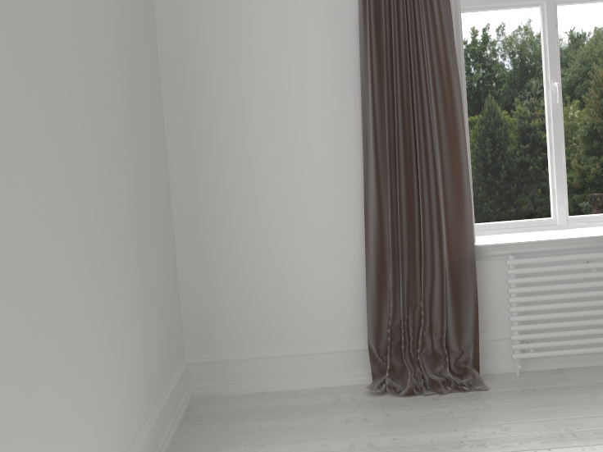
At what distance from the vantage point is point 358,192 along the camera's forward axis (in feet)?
12.1

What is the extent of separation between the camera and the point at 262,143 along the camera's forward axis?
12.0 feet

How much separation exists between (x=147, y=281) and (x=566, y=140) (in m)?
2.45

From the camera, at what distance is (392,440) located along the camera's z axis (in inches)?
117

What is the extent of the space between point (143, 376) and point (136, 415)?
0.63ft

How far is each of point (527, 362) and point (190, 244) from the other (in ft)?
6.01

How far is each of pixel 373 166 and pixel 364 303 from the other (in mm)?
715

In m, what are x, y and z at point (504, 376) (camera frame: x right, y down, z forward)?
(1.03, 0.76, 3.68)

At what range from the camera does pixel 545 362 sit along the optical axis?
3.75 metres

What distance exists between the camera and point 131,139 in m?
2.91

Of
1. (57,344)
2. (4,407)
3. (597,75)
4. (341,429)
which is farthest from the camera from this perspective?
(597,75)

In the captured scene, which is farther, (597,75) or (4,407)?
(597,75)

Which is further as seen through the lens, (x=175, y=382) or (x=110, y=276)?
(x=175, y=382)

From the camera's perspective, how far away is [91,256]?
7.38ft

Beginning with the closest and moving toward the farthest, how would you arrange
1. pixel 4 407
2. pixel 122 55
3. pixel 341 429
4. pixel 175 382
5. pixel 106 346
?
1. pixel 4 407
2. pixel 106 346
3. pixel 122 55
4. pixel 341 429
5. pixel 175 382

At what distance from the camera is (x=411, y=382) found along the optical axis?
11.6 ft

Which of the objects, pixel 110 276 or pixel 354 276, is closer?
pixel 110 276

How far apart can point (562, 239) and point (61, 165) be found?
2546 mm

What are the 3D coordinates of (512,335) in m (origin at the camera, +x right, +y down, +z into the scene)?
(1.06, 0.55, 3.65)

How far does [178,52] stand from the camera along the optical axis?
3631 mm

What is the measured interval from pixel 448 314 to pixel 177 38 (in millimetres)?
1926

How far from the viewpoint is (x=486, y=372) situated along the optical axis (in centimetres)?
375

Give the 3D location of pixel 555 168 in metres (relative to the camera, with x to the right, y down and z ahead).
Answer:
(1.41, -0.32, 4.01)
